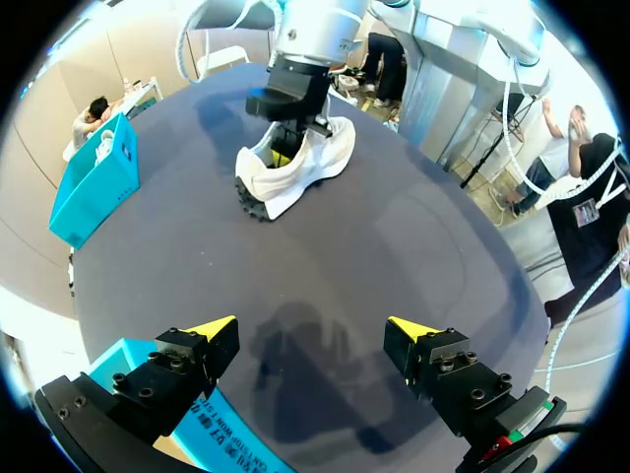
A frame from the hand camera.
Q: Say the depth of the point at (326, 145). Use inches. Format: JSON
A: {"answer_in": 13.3}
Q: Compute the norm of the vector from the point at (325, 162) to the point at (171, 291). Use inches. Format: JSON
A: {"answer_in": 13.7}
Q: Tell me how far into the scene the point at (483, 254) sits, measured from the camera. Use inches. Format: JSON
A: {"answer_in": 13.1}
